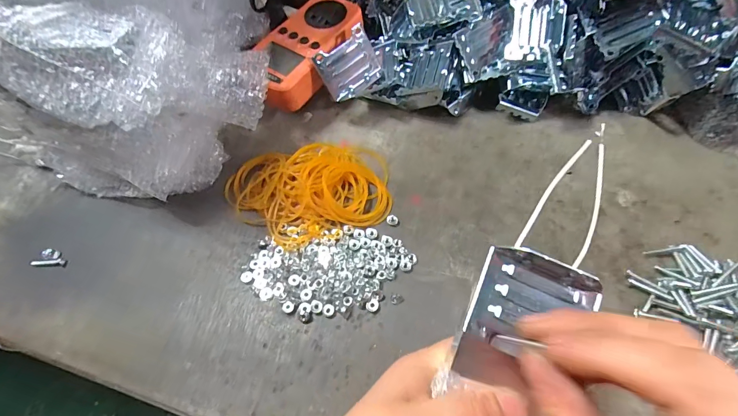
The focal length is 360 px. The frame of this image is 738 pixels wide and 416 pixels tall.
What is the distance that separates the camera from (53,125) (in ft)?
0.96

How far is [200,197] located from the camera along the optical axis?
0.33 meters

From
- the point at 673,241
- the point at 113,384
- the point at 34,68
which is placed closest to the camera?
the point at 34,68

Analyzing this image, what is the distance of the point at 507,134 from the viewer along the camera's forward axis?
0.35 meters

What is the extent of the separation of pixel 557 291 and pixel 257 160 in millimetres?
271

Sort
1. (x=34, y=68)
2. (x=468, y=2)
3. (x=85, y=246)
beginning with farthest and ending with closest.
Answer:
1. (x=468, y=2)
2. (x=85, y=246)
3. (x=34, y=68)

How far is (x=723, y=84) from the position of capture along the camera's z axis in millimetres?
297

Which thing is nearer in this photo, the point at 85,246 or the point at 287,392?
the point at 287,392

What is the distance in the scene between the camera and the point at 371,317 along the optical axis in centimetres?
26.5

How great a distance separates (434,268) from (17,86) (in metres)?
0.31

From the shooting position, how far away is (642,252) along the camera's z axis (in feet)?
0.91

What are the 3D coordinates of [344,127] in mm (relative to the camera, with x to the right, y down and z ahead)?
(-24, -82, 367)

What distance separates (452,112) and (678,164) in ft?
0.66

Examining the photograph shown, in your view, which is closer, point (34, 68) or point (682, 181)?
point (34, 68)

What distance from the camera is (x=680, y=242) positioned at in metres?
0.28

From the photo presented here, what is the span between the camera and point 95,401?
3.234 ft

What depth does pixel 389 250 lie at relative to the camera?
28.8 centimetres

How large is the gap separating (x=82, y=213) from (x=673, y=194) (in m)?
0.51

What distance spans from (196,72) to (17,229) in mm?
224

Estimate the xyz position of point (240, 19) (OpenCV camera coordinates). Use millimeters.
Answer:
(-129, -188, 362)

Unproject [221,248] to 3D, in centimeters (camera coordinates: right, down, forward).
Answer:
(-12.3, 3.4, 30.3)

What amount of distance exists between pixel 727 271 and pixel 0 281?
56.1 centimetres
